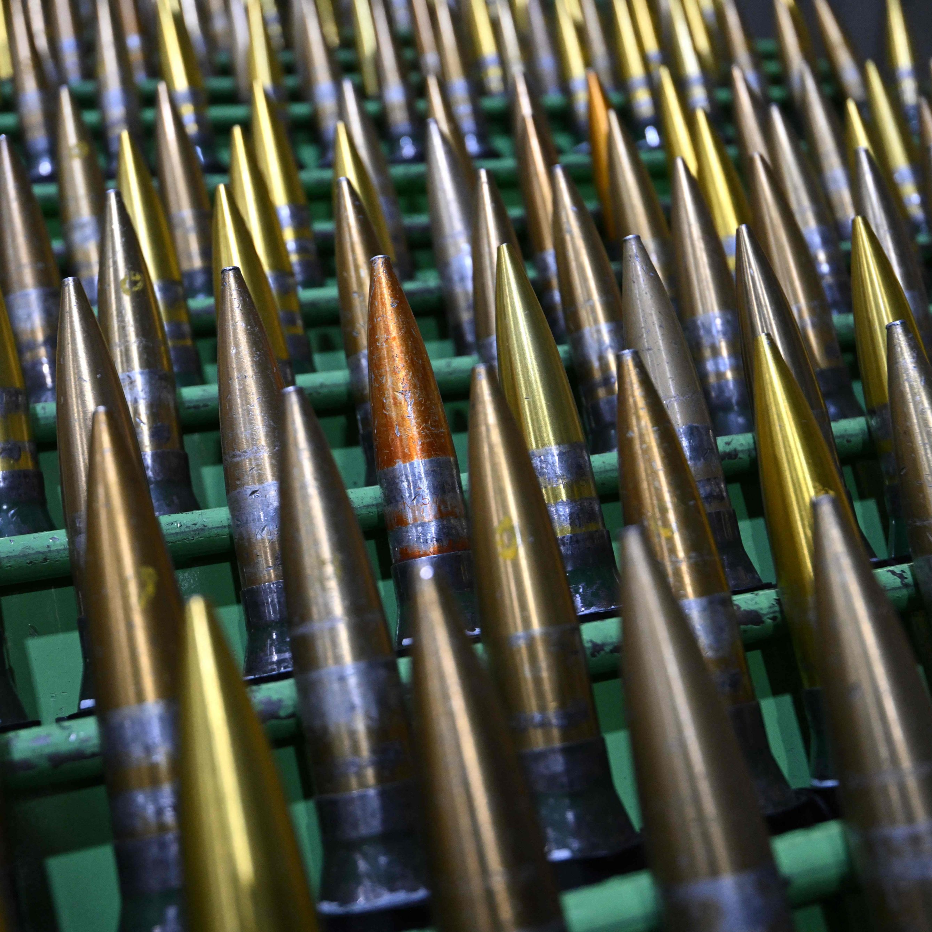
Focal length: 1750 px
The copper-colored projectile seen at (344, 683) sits 0.17 meters from the camera.
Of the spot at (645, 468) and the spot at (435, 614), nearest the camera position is the spot at (435, 614).
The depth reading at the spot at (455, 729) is 0.16 meters.
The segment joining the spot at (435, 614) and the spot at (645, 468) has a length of 0.04 meters.
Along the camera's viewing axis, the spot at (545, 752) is 0.18 meters out.
